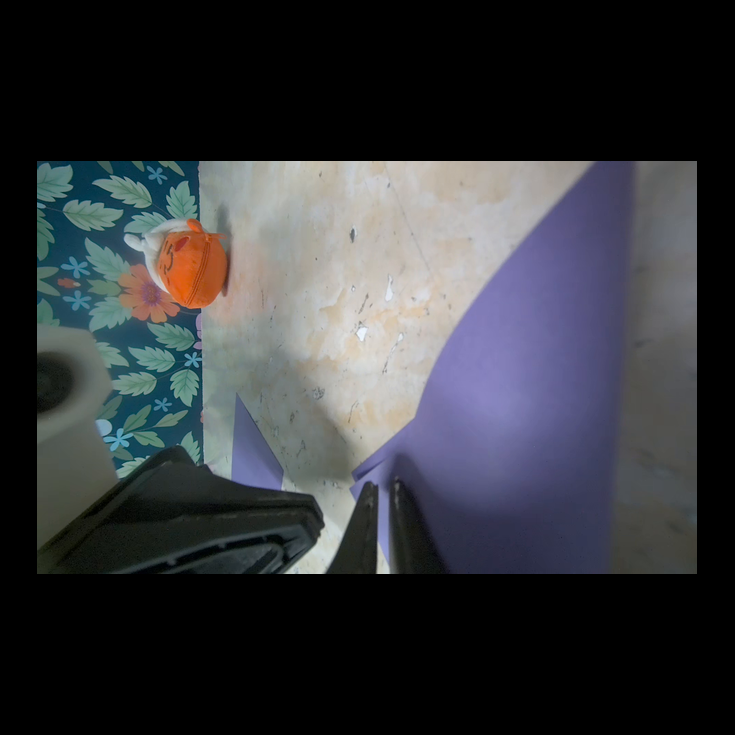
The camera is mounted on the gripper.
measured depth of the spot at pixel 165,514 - 8.4 centimeters
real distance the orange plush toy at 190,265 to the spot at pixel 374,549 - 29.1 centimeters
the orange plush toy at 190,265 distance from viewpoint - 23.5 centimeters
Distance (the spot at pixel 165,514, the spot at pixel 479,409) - 11.5 centimeters
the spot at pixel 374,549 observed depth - 6.8 centimeters
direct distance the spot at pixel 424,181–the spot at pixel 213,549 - 13.6 centimeters
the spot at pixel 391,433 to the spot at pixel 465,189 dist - 8.2 centimeters
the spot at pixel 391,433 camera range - 9.3 centimeters
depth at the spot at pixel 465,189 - 7.0 centimeters
